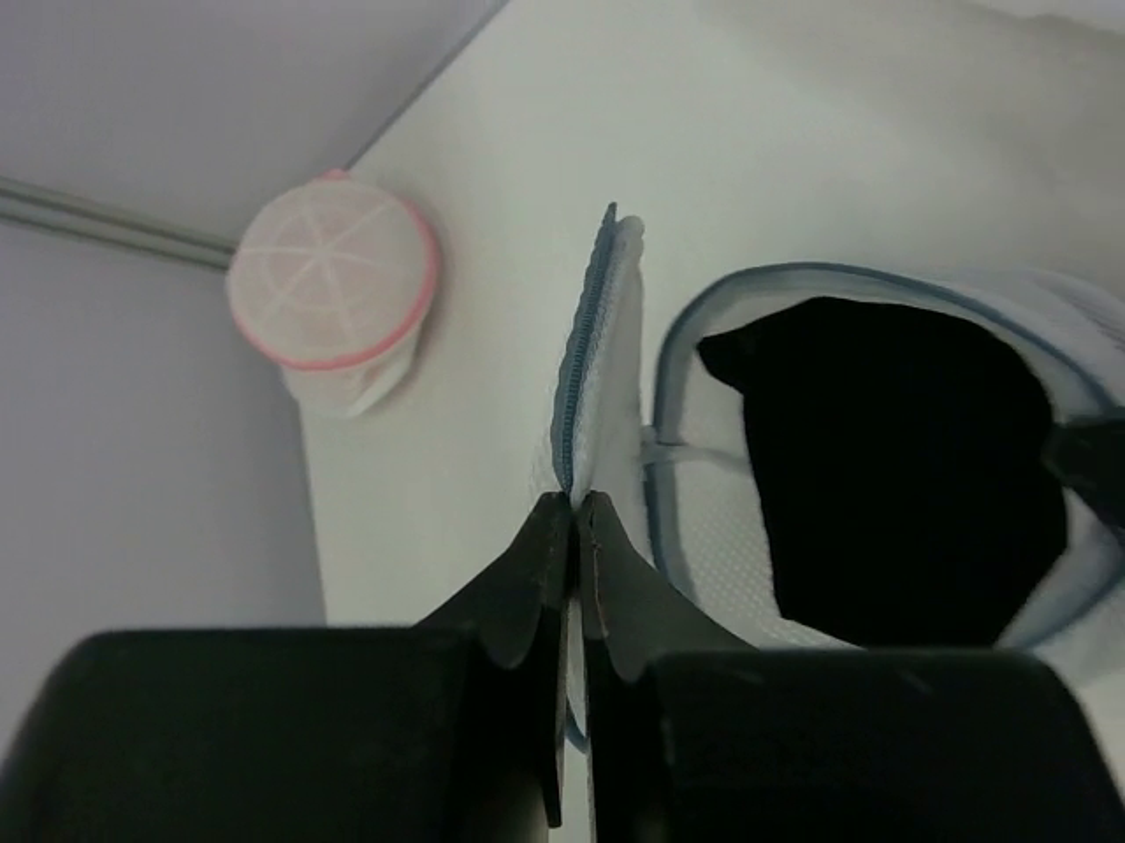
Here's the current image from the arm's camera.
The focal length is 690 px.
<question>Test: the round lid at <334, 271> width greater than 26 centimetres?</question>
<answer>No</answer>
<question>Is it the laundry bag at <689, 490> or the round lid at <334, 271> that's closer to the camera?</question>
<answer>The laundry bag</answer>
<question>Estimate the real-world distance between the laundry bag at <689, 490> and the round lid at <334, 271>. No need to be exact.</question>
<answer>About 31 centimetres</answer>
